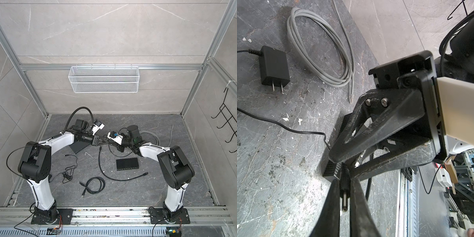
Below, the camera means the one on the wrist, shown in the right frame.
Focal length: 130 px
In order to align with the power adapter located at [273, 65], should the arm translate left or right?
left

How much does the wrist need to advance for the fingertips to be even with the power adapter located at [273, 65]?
15 centimeters

